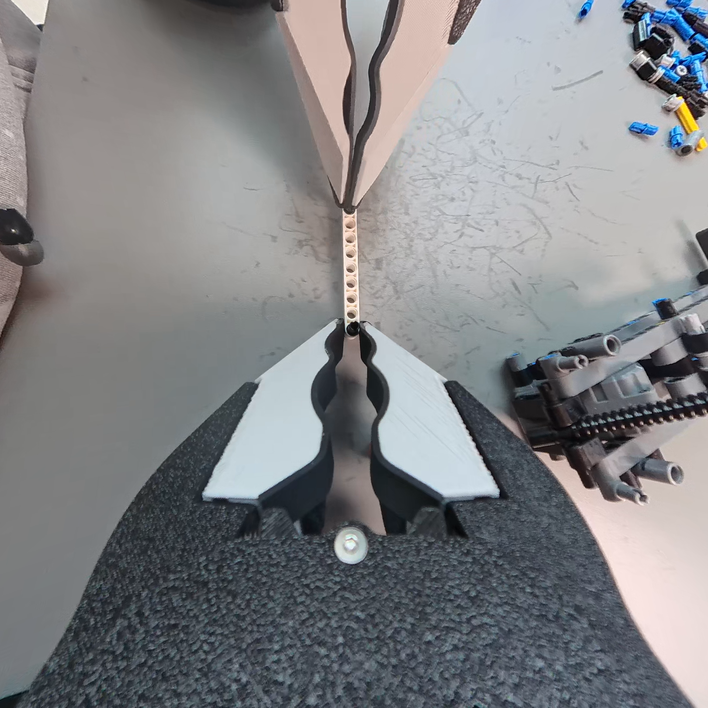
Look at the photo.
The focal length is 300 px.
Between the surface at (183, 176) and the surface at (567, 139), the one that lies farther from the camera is the surface at (567, 139).
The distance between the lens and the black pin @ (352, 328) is 6.1 inches.
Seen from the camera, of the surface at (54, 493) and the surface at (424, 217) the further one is the surface at (424, 217).
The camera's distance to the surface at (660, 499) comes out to 6.5 inches.
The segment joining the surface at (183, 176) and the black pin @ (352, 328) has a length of 4.7 inches.
